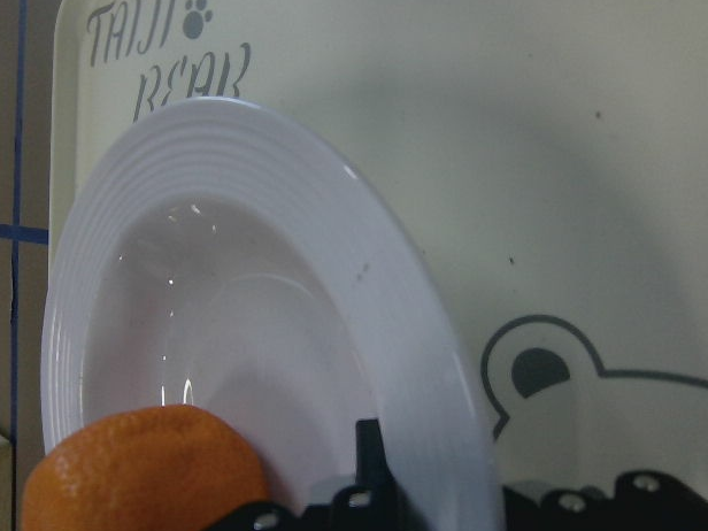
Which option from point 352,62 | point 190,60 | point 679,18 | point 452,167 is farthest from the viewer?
point 190,60

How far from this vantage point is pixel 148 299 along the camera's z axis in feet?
0.659

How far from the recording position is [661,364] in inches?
5.61

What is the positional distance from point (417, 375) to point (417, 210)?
0.079 meters

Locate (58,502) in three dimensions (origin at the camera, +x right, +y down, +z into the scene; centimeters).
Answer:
(-8.2, 6.6, 14.7)

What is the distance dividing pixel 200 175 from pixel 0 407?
333 millimetres

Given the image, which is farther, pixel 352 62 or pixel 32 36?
pixel 32 36

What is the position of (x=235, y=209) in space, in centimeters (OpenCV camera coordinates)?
(-3.4, -1.6, 15.0)

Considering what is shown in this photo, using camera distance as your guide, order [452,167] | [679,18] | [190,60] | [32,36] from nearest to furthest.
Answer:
[679,18] → [452,167] → [190,60] → [32,36]

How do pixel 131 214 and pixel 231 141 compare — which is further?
pixel 131 214

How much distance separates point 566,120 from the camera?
156 mm

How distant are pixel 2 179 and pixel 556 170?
0.373 meters

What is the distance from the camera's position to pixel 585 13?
15.3cm

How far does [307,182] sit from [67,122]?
0.241 m

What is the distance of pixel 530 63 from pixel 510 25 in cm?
1.4

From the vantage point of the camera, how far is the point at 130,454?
161 mm

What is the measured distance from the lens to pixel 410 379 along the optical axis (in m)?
0.117

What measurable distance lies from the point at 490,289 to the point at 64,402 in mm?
174

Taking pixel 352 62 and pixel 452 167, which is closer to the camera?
pixel 452 167

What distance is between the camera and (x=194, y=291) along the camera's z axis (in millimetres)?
194

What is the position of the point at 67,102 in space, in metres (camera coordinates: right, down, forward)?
(-0.165, -0.094, 0.306)

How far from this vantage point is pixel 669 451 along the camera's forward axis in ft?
0.464

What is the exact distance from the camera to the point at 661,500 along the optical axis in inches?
3.96
